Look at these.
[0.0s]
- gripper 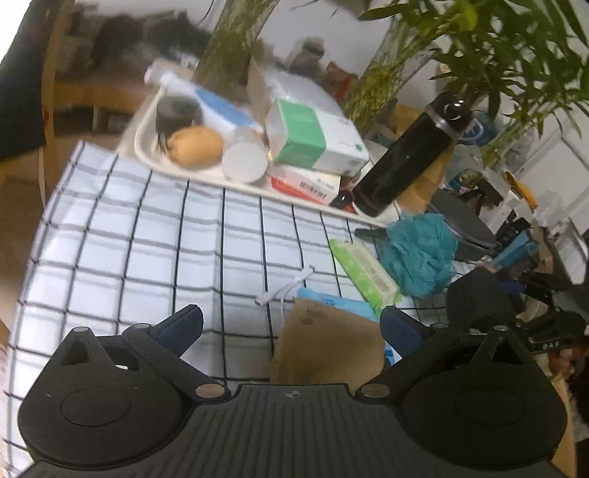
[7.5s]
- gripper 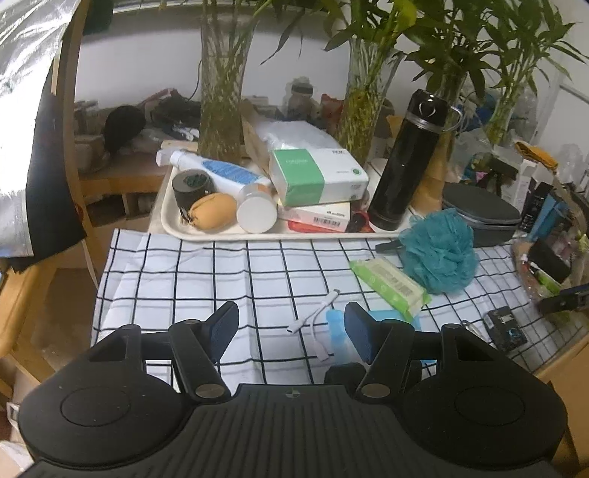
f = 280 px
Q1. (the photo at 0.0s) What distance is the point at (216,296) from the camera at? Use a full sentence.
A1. The distance from the camera to the point at (216,296) is 9.5in.

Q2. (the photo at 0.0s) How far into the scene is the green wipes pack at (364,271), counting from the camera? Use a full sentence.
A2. In camera coordinates, the green wipes pack at (364,271) has a depth of 12.7in.

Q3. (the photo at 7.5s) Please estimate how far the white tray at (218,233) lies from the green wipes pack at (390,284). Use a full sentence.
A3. The vector from the white tray at (218,233) to the green wipes pack at (390,284) has a length of 9.3in.

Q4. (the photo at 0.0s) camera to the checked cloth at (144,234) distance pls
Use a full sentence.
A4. The camera's distance to the checked cloth at (144,234) comes out to 9.3in.

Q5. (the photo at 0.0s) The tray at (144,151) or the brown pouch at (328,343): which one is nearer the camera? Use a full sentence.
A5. Of the tray at (144,151) and the brown pouch at (328,343), the shallower in depth is the brown pouch.

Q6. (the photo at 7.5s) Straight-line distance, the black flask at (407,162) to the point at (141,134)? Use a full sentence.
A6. The black flask at (407,162) and the point at (141,134) sit about 24.0in from each other.

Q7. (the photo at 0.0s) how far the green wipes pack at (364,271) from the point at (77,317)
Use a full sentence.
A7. The actual distance between the green wipes pack at (364,271) and the point at (77,317) is close to 11.8in.

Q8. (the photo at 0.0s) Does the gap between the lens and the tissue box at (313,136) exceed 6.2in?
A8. yes

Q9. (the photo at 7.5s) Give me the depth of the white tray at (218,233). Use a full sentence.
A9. Along the camera's viewing axis, the white tray at (218,233) is 14.6in out.

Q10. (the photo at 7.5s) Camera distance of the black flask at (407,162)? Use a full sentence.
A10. The camera sees the black flask at (407,162) at a depth of 15.4in.

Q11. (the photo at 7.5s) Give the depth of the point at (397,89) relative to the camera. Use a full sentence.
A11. Along the camera's viewing axis, the point at (397,89) is 36.4in out.

